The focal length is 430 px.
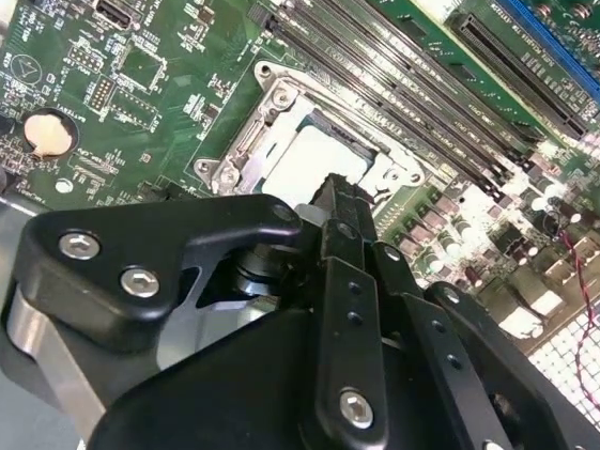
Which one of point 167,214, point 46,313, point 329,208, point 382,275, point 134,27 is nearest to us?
point 46,313

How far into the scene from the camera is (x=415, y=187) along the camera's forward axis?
0.740ft

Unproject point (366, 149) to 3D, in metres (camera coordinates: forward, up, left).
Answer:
(0.210, 0.038, -0.033)

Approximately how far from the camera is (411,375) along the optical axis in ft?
0.272

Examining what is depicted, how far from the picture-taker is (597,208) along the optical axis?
0.239 metres

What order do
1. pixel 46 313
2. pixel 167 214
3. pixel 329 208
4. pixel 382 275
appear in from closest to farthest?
pixel 46 313, pixel 167 214, pixel 382 275, pixel 329 208

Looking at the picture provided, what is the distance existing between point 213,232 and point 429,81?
14.7cm

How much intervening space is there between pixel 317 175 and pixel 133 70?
9.6 cm

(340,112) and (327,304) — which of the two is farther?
(340,112)

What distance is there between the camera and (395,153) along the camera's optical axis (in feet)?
0.702

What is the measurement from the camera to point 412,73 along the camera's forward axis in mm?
193

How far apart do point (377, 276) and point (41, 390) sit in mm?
78

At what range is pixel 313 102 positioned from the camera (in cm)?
19.7

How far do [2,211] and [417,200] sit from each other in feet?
0.676

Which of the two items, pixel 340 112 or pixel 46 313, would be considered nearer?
pixel 46 313

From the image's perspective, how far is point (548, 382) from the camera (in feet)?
0.308

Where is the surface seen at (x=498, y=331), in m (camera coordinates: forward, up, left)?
(0.108, -0.028, -0.052)

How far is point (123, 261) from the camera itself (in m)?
0.073

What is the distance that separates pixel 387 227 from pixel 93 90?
0.528 ft

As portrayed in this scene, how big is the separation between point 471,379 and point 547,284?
0.192 m

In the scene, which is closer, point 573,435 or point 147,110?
point 573,435

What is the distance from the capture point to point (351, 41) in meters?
0.185

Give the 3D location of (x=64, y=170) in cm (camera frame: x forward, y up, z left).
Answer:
(20.9, 2.7, 11.5)
